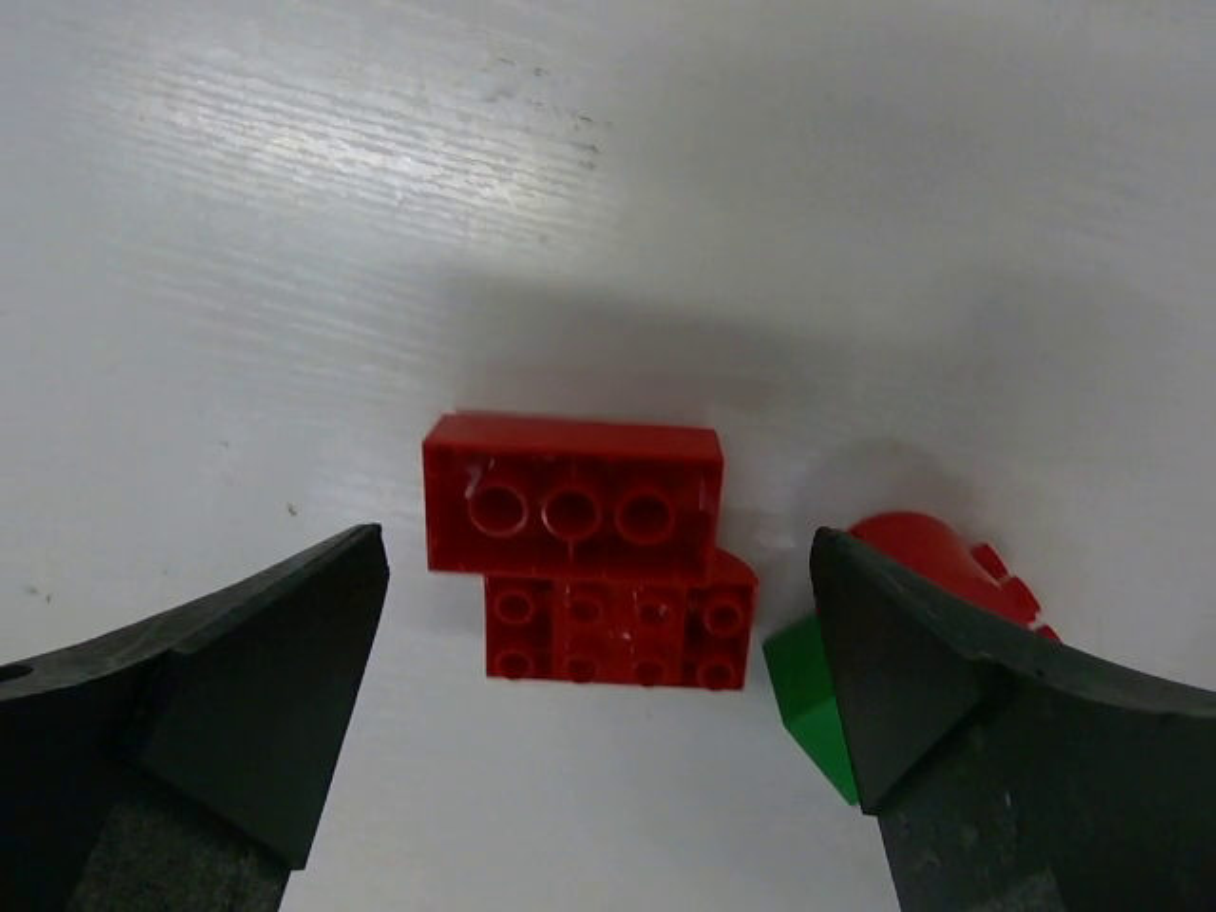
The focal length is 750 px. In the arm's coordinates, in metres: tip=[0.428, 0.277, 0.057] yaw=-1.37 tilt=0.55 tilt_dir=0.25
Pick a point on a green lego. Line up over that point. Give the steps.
Green lego: pixel (795, 660)
Going straight down, the gripper lands at: (600, 519)
Gap right in the image ≈ 0.047 m
Gap up in the image ≈ -0.043 m
Image right, in the arm's axes = (cos(yaw), sin(yaw)) = (cos(-1.37), sin(-1.37)) = (0.199, -0.980)
Image up, in the arm's axes = (-sin(yaw), cos(yaw)) = (0.980, 0.199)
Move = gap right · image right + gap up · image up = 0.047 · (0.199, -0.980) + (-0.043) · (0.980, 0.199) = (-0.033, -0.055) m
Goal = tip + move = (0.428, 0.277) + (-0.033, -0.055) = (0.395, 0.222) m
Length of the move = √((-0.033)² + (-0.055)²) = 0.064 m
Lined up before moving (within 0.02 m)? 0.064 ≥ 0.02, so no
